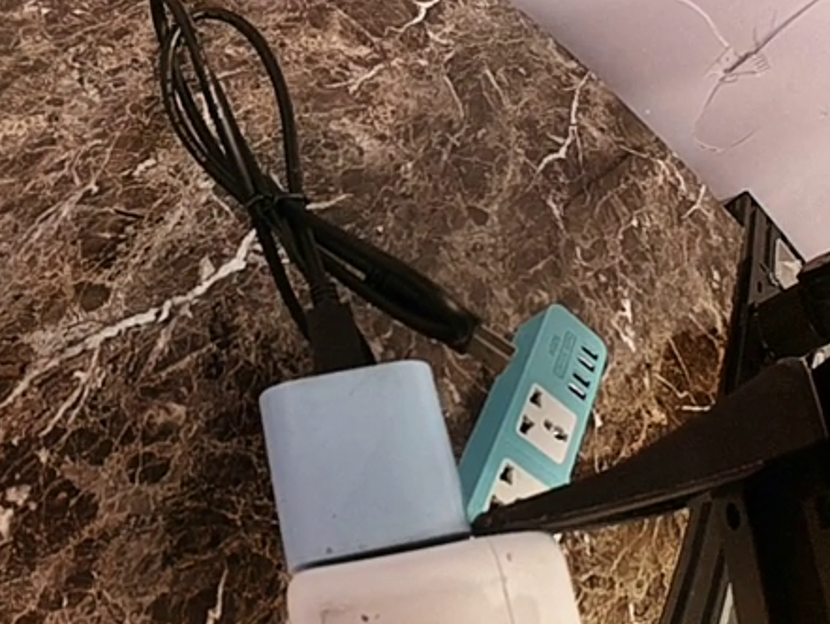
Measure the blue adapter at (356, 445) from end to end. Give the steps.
Real span ≈ 4.0 cm
Endpoints: (340, 372), (379, 550)
Span in pixels = sqrt((379 - 340)^2 + (550 - 372)^2) = 182 px
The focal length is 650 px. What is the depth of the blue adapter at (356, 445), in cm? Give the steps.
Depth = focal length * real span / span in pixels = 650 * 4.0 / 182 = 14.3 cm
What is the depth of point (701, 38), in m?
0.58
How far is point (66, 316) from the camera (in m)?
0.26
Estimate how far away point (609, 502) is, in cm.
12.8
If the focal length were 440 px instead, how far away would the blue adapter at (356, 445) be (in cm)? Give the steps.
Depth = focal length * real span / span in pixels = 440 * 4.0 / 182 = 9.7 cm
